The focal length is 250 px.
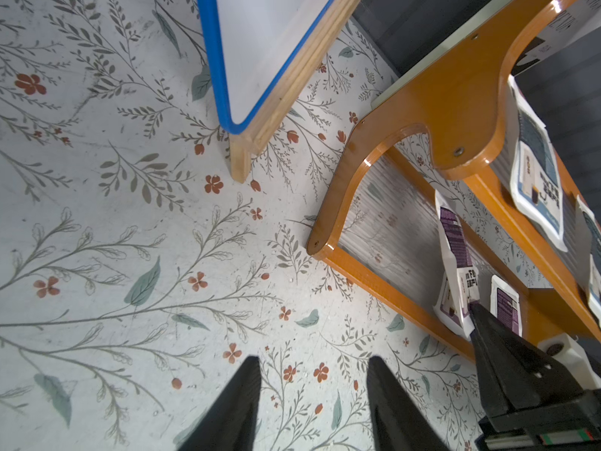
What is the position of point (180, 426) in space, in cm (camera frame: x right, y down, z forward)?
(-8.6, 13.6, 18.7)

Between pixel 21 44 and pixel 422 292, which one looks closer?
pixel 21 44

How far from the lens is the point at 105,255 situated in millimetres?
183

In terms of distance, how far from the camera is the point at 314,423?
0.777ft

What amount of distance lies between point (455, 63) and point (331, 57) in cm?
17.9

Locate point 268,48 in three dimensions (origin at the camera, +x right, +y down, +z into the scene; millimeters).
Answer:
(-18, -97, 149)

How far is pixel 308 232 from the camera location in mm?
272

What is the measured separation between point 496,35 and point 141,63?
28.5 cm

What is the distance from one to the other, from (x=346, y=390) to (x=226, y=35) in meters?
0.291

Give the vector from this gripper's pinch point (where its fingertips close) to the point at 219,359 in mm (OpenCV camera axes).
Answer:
(-69, 51, 112)

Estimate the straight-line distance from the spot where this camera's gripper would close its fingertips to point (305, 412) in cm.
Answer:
17.9

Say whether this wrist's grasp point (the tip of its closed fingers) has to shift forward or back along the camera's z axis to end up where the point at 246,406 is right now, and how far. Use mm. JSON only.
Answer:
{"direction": "back", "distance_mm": 17}

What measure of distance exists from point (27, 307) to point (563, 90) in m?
0.669

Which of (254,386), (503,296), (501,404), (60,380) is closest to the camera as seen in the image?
(254,386)

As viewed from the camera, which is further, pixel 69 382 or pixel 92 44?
pixel 92 44

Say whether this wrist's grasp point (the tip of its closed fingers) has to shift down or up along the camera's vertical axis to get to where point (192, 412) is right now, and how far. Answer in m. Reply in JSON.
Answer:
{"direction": "down", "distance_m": 0.080}

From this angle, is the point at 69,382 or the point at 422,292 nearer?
the point at 69,382

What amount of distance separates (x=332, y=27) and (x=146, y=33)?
0.525 ft

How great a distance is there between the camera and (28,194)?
170 millimetres

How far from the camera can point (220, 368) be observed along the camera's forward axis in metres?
0.206

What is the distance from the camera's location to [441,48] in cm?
27.6

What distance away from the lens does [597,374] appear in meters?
0.209

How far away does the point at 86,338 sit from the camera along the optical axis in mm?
171

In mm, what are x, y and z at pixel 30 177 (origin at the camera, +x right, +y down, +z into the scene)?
(-174, -29, 172)

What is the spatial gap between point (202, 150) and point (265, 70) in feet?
0.331

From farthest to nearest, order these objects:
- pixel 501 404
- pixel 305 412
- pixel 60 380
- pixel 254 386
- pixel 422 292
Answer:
pixel 422 292 > pixel 305 412 > pixel 501 404 > pixel 60 380 > pixel 254 386

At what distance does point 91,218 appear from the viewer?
183 millimetres
